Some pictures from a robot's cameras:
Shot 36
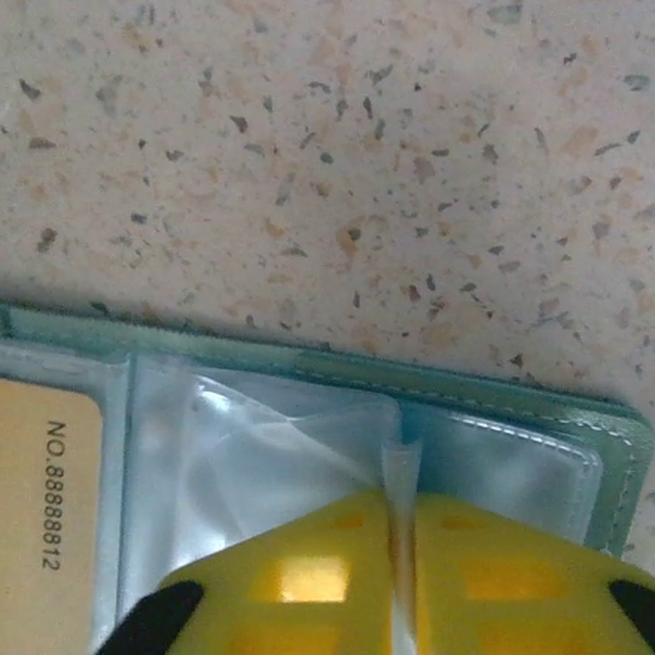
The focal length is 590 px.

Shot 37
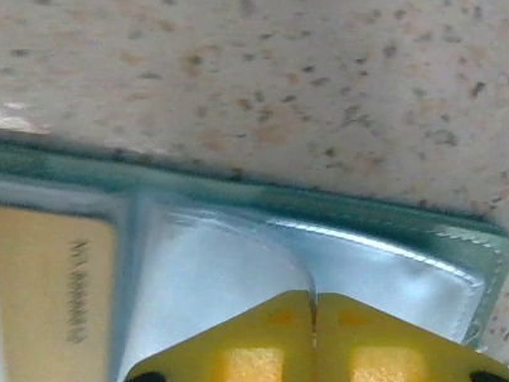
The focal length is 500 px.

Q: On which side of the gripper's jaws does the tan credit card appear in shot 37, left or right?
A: Left.
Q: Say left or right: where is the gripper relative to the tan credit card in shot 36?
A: Right.
